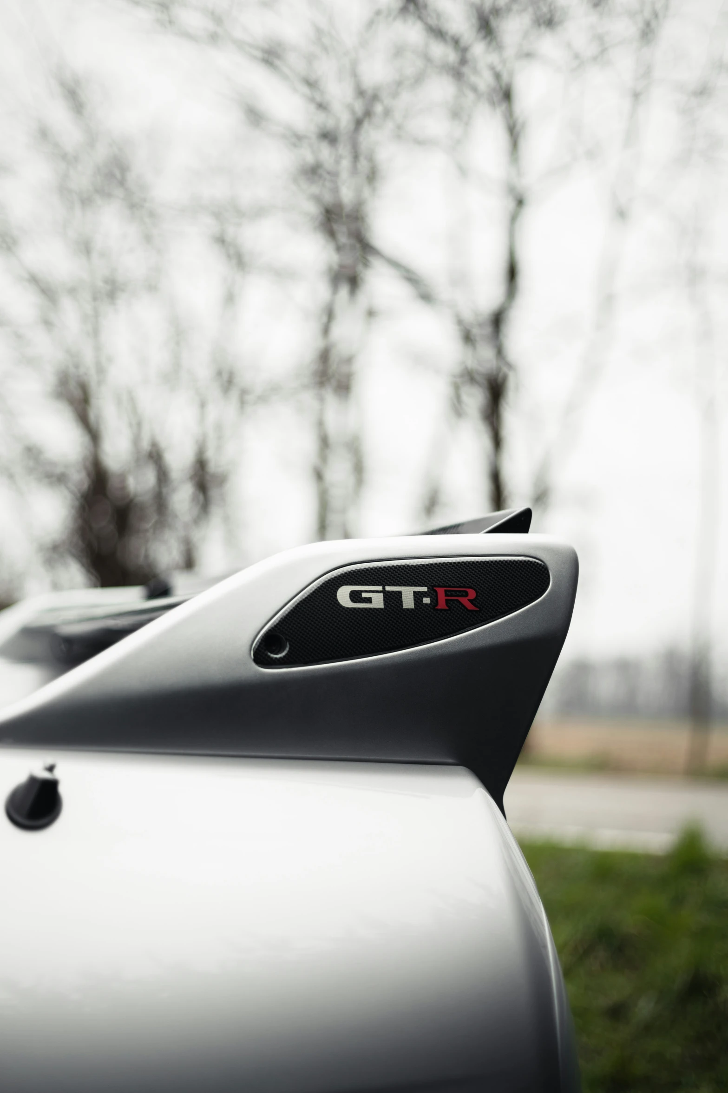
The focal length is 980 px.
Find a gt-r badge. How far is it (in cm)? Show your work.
Pixel: (406, 595)
Endpoints: (336, 595), (475, 597)
Size in pixels = sqrt((475 - 336)^2 + (597 - 595)^2) = 139 px
True size ≈ 7.4 cm
Distance = focal length * true size / size in pixels = 980 * 7.4 / 139 = 52.2 cm
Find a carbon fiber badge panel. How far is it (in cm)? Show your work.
Pixel: (396, 608)
Endpoints: (254, 643), (547, 573)
Size in pixels = sqrt((547 - 254)^2 + (643 - 573)^2) = 301 px
True size ≈ 16.0 cm
Distance = focal length * true size / size in pixels = 980 * 16.0 / 301 = 52.1 cm
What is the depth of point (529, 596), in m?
0.529
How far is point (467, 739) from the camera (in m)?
0.520
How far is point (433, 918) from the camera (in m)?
0.458
